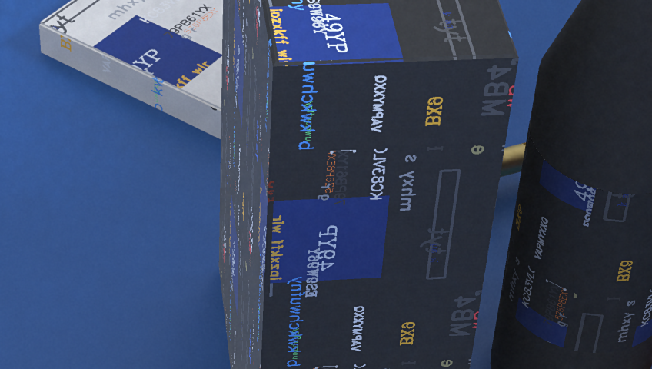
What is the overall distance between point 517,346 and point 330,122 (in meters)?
0.20

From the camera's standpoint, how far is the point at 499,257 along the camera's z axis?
0.70 meters

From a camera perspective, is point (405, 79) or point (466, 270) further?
point (466, 270)

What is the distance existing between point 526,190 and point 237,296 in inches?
4.17

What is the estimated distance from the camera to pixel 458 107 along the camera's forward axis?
455 mm

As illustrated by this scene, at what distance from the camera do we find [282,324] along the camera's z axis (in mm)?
501

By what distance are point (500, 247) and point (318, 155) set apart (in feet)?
0.83

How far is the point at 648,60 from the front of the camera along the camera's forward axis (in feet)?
1.74

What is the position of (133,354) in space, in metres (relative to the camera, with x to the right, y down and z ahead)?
(-0.073, 0.064, 0.645)

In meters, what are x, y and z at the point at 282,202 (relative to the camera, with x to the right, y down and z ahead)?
(-0.012, 0.005, 0.470)

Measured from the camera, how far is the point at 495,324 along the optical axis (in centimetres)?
66.8

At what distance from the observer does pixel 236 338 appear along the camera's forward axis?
0.61 meters

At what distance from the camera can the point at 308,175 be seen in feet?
1.52

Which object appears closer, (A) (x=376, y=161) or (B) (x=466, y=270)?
(A) (x=376, y=161)

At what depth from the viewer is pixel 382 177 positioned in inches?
18.44

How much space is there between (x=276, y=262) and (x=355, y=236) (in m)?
0.02

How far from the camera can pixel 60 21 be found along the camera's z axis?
2.542 feet

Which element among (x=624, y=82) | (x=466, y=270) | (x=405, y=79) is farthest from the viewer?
(x=624, y=82)

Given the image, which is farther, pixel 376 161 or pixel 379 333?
pixel 379 333

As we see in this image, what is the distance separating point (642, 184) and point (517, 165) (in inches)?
6.55

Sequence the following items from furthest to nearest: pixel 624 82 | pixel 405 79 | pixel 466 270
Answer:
pixel 624 82
pixel 466 270
pixel 405 79

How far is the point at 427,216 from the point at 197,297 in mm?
208

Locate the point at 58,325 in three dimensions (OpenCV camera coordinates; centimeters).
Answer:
(-10.3, 5.4, 65.5)
